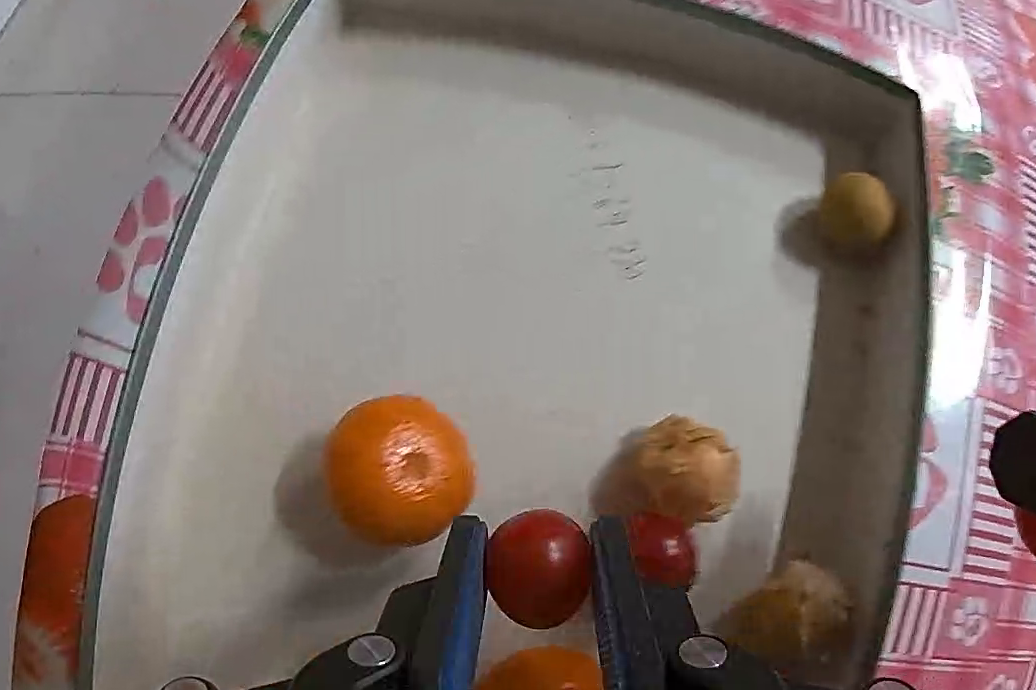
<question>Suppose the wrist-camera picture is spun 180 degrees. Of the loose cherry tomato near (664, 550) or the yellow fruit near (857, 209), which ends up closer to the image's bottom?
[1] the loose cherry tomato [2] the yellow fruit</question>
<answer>2</answer>
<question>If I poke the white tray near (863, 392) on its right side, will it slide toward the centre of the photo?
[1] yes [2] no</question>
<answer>1</answer>
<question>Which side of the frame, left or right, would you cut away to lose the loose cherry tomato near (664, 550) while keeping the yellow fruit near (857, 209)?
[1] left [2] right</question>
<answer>1</answer>
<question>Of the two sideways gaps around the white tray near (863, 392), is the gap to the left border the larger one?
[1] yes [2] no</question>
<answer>1</answer>
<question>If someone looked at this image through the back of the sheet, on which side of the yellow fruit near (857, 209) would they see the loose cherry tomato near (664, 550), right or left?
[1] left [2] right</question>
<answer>2</answer>
